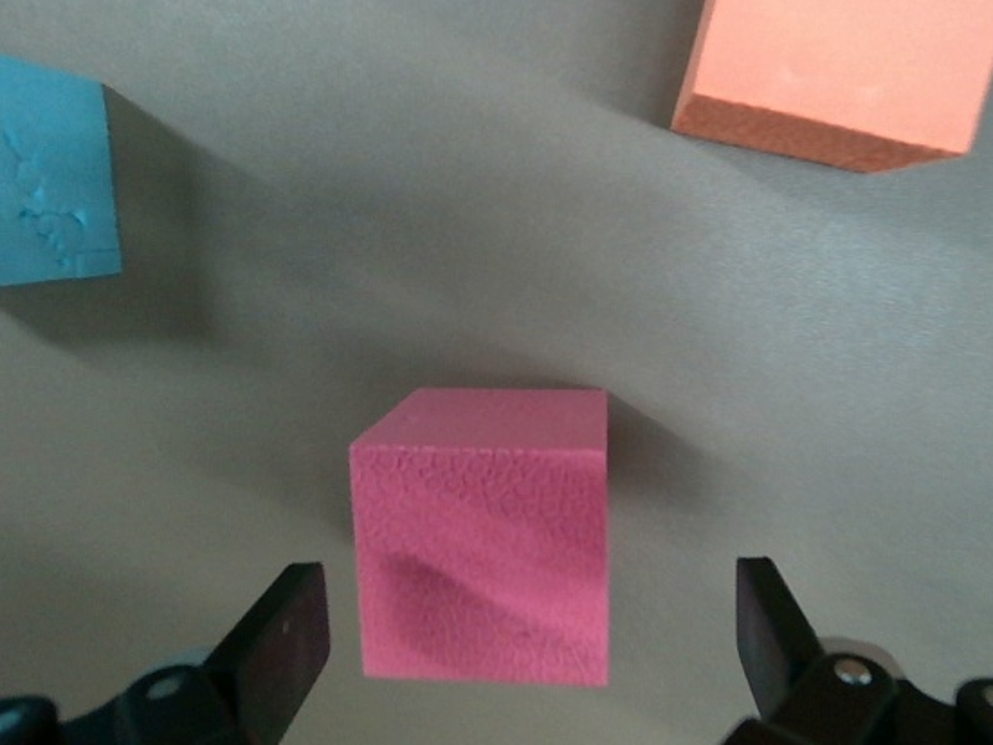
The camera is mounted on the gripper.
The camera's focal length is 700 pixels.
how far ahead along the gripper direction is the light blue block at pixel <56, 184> Approximately 43 millimetres.
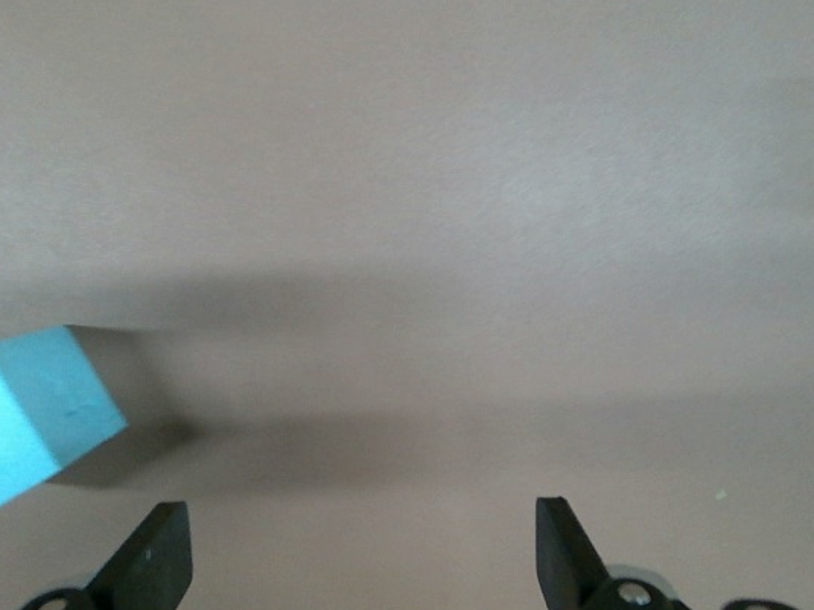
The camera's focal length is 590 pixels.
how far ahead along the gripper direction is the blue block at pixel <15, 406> Approximately 69 millimetres.
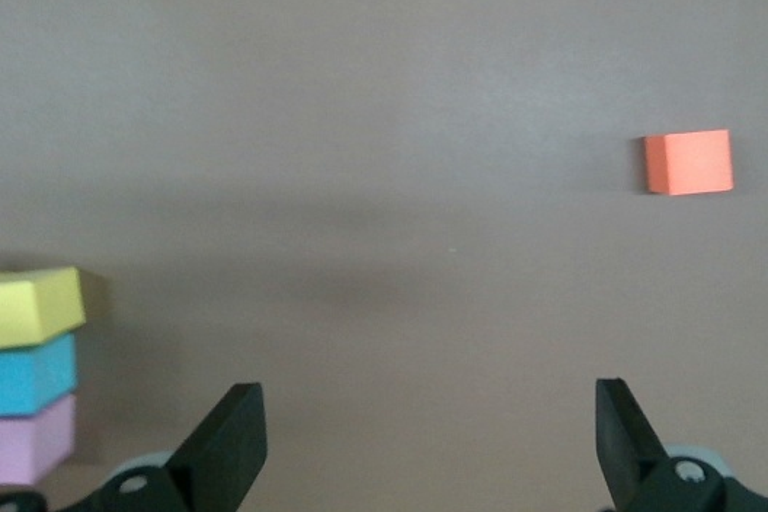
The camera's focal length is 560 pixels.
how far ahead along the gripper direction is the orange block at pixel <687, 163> Approximately 381 millimetres.
